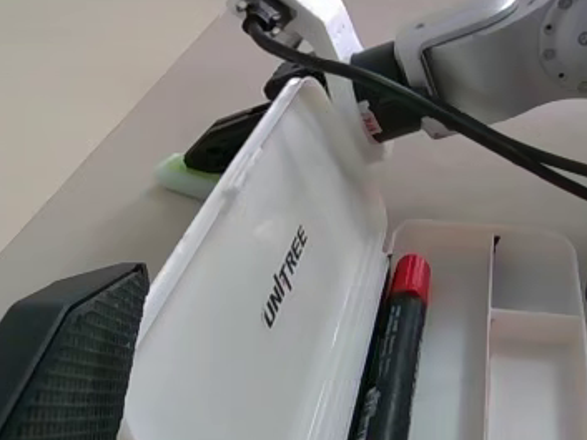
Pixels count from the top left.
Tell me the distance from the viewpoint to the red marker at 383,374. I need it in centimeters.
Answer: approximately 22.6 cm
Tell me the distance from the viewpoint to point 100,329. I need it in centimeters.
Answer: approximately 8.2 cm
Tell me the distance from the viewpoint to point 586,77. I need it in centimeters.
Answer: approximately 26.4 cm
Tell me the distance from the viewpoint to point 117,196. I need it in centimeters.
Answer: approximately 36.2 cm
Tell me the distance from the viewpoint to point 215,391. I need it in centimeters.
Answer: approximately 17.2 cm
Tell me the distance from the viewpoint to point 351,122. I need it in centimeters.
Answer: approximately 29.2 cm
